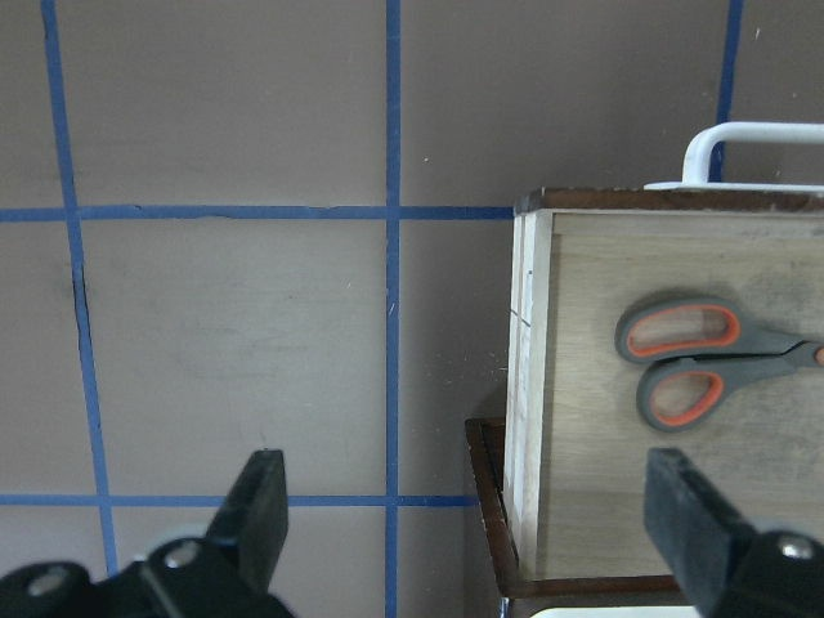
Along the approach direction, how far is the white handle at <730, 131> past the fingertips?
164 mm

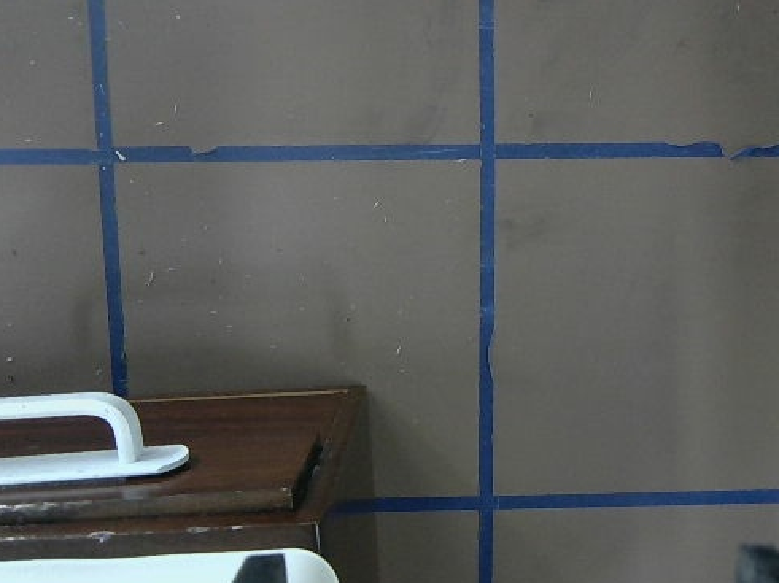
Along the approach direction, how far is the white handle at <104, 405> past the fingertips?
176 mm

